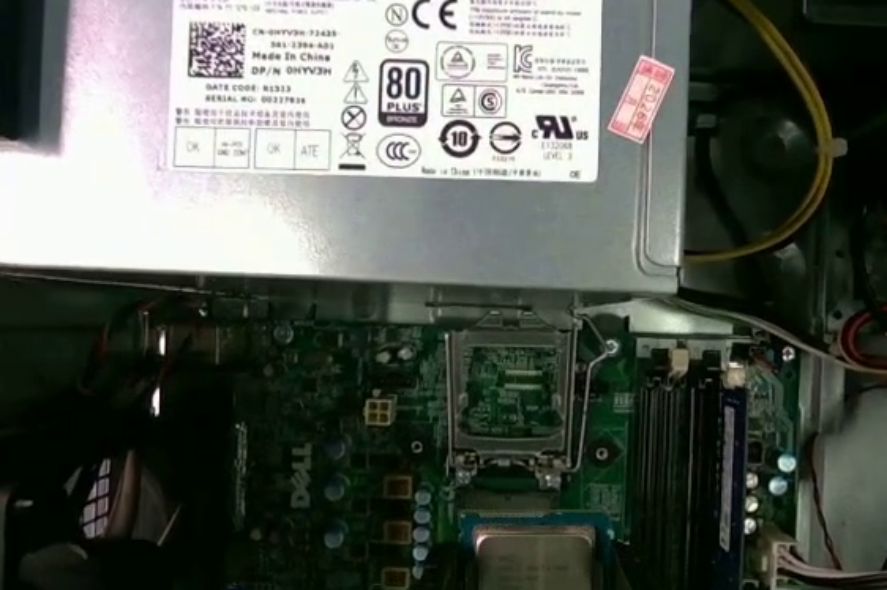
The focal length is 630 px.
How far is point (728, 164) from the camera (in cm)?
26.6
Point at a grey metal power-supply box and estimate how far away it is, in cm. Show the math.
Location: (89, 218)
Edges: (63, 95), (685, 115)
Span in pixels = sqrt((685 - 63)^2 + (115 - 95)^2) = 622 px
Physical span ≈ 11.2 cm
Distance = focal length * physical span / span in pixels = 630 * 11.2 / 622 = 11.3 cm
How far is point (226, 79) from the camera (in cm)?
11.1
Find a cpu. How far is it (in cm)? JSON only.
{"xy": [535, 589], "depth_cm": 15.1}
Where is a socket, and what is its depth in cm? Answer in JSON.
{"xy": [504, 393], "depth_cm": 25.4}
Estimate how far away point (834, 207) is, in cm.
26.0
